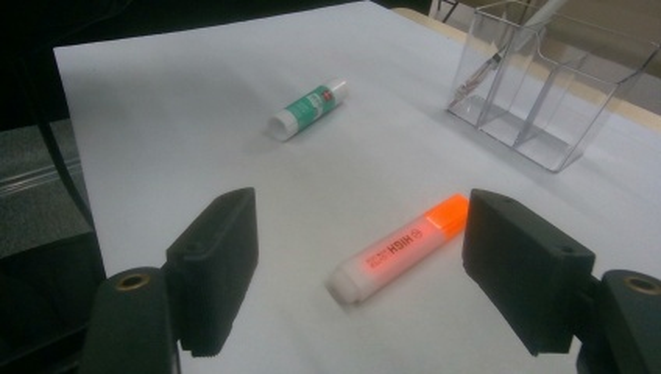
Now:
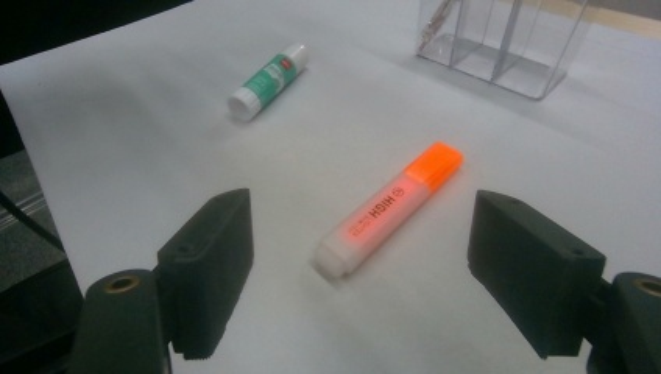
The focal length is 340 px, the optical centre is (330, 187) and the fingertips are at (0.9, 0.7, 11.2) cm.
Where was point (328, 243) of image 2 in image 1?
[345, 269]
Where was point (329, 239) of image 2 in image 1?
[347, 265]
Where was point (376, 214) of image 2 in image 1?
[394, 250]
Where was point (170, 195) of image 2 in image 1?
[200, 196]
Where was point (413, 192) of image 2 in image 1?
[430, 237]
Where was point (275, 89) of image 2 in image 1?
[313, 116]
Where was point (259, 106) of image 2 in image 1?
[296, 129]
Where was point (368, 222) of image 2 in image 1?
[386, 256]
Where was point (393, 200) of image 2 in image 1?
[411, 240]
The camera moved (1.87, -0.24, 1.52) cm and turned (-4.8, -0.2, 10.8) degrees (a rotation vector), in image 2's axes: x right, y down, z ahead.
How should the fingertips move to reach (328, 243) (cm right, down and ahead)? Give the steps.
In image 1: (345, 269)
Lens distortion: small
With the camera's turn undone = (345, 269) rotated by (4.8, 0.2, -10.8) degrees = (358, 235)
Shift in x = 358 - 328 = 30 px
Pixels from centre = 358 - 330 = 28 px
Depth = (focal length × move right - pixels from centre × move ahead) / shift = (340 × 1.87 - 28 × 1.52) / 30 = (635.8 - 42.56) / 30 = 593.24 / 30 = 19.8 cm
Right of the camera = (x - centre x) × depth / focal length = (328 - 330) × 19.8 / 340 = -0.1 cm
Down from the camera = (y - centre y) × depth / focal length = (243 - 187) × 19.8 / 340 = 3.3 cm
Offset = (right, down, depth) - fingertips = (-0.1, 3.3, 19.8) - (0.9, 0.7, 11.2) = (-1.0, 2.6, 8.6) cm
Would the fingertips close on that exact spot? no
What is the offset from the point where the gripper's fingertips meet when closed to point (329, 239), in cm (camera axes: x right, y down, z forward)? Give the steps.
In image 1: (347, 265)
Lens distortion: small
With the camera's turn undone = (347, 265) rotated by (4.8, 0.2, -10.8) degrees = (359, 231)
Shift in x = 359 - 329 = 30 px
Pixels from centre = 359 - 330 = 29 px
Depth = (focal length × move right - pixels from centre × move ahead) / shift = (340 × 1.87 - 29 × 1.52) / 30 = (635.8 - 44.08) / 30 = 591.72 / 30 = 19.7 cm
Right of the camera = (x - centre x) × depth / focal length = (329 - 330) × 19.7 / 340 = -0.1 cm
Down from the camera = (y - centre y) × depth / focal length = (239 - 187) × 19.7 / 340 = 3.0 cm
Offset = (right, down, depth) - fingertips = (-0.1, 3.0, 19.7) - (0.9, 0.7, 11.2) = (-1.0, 2.3, 8.5) cm
Would the fingertips close on that exact spot? no
